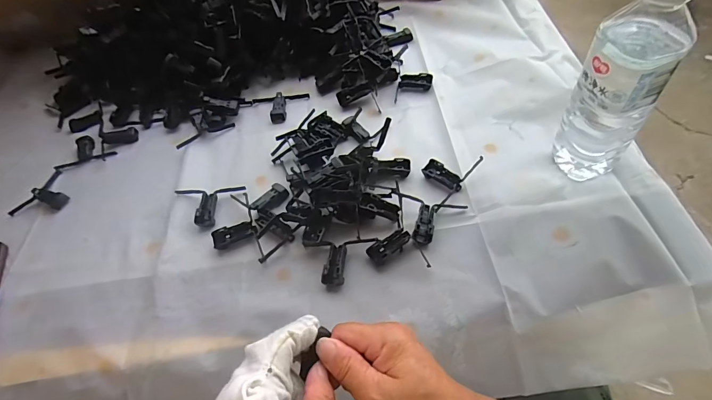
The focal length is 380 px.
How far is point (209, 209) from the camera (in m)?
0.452
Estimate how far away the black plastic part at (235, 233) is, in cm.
43.2
